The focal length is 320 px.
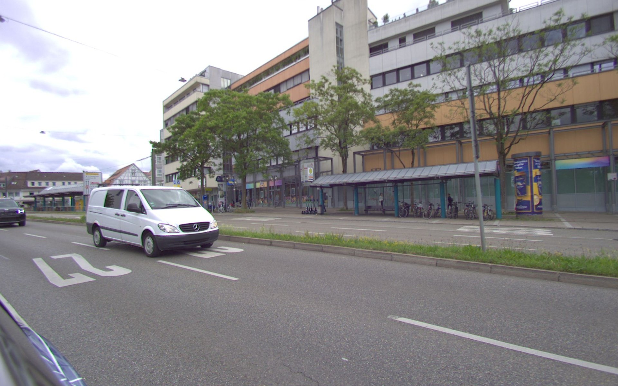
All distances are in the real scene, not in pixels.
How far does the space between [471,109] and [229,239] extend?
7.92 metres

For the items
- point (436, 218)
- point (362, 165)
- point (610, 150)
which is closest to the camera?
point (436, 218)

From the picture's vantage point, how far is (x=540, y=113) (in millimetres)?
21872

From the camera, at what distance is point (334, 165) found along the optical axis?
128 feet

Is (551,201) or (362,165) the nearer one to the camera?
(551,201)

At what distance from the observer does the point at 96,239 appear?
10709 millimetres

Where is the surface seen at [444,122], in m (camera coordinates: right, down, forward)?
(13.64, -6.63, 31.36)

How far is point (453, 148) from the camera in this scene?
30.8m

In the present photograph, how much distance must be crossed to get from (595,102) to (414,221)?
61.0 feet

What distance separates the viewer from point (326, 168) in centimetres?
3994

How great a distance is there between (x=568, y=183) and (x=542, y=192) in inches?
347

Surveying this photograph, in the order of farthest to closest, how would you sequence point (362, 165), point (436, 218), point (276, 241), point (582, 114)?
point (362, 165), point (582, 114), point (436, 218), point (276, 241)

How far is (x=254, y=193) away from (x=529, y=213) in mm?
33703

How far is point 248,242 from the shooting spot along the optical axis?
1017 centimetres

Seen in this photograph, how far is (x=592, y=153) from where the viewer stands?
25.1 m

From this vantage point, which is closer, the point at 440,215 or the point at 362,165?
the point at 440,215

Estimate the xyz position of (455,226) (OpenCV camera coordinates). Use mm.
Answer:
(8661, 1908, 18348)

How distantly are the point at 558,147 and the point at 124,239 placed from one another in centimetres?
3149

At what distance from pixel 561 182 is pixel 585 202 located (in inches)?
83.4

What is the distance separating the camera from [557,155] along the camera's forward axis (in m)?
26.3

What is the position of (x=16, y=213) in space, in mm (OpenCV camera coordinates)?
(-17658, 1269, 19738)

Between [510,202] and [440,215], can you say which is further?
[510,202]

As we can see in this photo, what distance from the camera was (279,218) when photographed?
1057 inches
